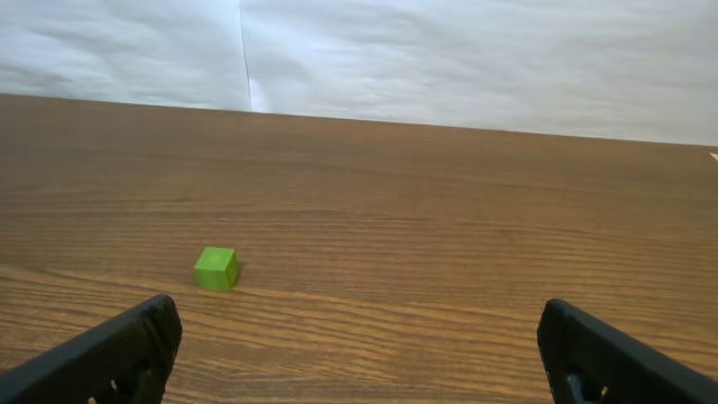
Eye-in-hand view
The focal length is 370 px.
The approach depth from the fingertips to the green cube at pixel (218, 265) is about 17.6 cm.
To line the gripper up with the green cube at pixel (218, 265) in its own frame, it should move 12.2 cm to the left and 11.9 cm down.
